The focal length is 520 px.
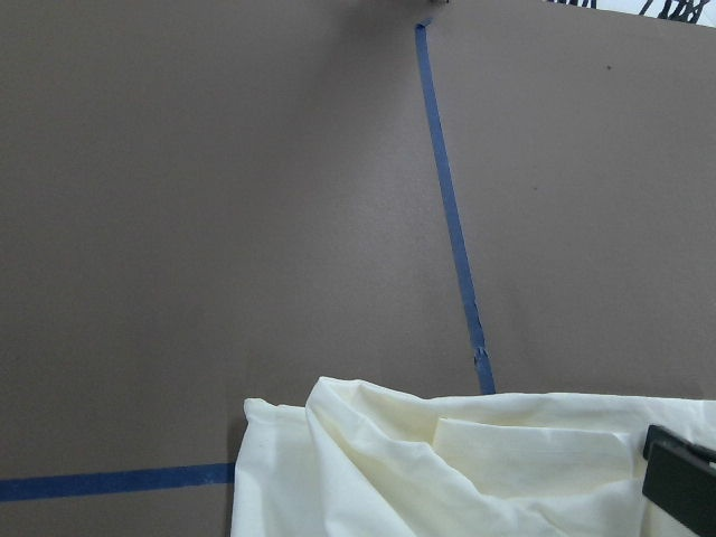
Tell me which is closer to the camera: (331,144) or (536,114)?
(331,144)

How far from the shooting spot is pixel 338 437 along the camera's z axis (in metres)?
0.285

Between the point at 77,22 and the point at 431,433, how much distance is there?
1.212 ft

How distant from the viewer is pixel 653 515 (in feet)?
1.000

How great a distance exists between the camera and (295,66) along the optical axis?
0.398 meters

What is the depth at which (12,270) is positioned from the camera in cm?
29.0

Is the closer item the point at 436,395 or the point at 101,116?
the point at 436,395

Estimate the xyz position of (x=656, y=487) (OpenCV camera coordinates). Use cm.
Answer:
(16.9, 12.3, 29.5)

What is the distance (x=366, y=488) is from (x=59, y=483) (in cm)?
15.2

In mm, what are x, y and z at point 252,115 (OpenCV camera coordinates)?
(-76, -111, 370)

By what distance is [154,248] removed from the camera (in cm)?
31.3

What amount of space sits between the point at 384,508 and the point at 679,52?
1.726 feet

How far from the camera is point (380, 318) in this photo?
1.076 feet

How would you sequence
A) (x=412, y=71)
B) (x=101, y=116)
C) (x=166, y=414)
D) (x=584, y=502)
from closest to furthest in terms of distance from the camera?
(x=166, y=414) → (x=584, y=502) → (x=101, y=116) → (x=412, y=71)

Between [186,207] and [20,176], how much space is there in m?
0.098

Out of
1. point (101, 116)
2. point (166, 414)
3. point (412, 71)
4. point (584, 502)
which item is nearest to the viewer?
point (166, 414)

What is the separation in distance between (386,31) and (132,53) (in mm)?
201

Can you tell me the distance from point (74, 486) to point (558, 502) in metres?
0.259

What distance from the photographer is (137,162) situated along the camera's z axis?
33.5 centimetres

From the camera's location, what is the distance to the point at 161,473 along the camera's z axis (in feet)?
0.866

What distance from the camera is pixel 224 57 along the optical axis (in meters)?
0.386

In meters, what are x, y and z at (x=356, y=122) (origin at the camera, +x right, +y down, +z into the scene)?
(-0.002, -0.112, 0.389)

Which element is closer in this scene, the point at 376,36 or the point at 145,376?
the point at 145,376
